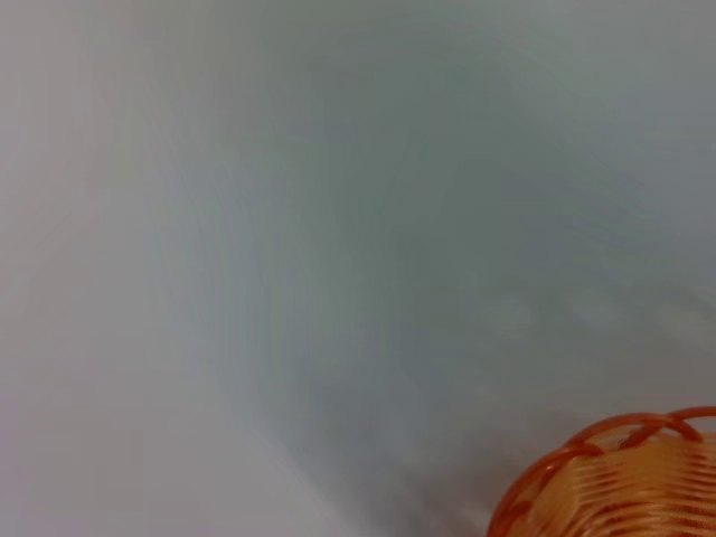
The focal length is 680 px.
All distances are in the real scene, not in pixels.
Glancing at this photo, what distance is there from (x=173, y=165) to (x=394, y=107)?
0.089 metres

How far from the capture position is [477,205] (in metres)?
0.263

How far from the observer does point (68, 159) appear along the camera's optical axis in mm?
254

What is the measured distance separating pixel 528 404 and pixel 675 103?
0.146 m

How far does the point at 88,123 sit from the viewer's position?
25.9 centimetres

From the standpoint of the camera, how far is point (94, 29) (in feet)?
0.896

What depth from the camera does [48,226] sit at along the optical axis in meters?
0.244

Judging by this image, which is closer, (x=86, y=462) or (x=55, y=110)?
(x=86, y=462)

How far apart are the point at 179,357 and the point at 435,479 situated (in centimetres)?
9.6

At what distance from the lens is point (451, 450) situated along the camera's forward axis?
0.231 m

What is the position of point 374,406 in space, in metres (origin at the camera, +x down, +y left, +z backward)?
(0.046, -0.008, -0.234)

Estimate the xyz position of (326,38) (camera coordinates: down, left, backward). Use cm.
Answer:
(-9.6, 1.0, -28.2)

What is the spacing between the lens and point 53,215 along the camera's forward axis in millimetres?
246

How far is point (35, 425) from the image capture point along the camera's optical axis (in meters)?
0.222

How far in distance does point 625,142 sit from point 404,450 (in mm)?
154

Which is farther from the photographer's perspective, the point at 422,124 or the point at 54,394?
the point at 422,124

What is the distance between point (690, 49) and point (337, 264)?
0.608 feet

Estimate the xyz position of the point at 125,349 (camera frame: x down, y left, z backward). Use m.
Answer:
(0.027, 0.076, -0.232)

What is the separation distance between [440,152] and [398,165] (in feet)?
0.058

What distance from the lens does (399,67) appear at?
28.1 centimetres
